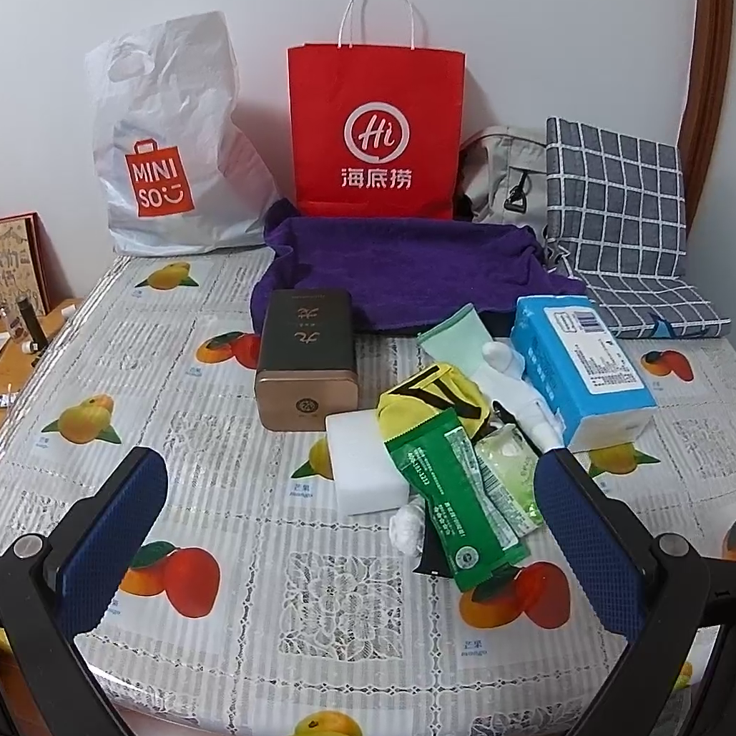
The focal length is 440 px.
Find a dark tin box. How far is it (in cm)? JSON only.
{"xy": [306, 359], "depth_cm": 34.4}
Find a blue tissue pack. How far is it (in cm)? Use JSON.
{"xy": [581, 370], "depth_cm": 34.1}
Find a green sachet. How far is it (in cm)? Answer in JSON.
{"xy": [442, 495], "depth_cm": 27.9}
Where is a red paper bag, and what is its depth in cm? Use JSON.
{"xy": [378, 130], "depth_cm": 53.7}
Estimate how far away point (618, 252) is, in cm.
54.6
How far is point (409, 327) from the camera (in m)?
0.454
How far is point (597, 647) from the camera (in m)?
0.207
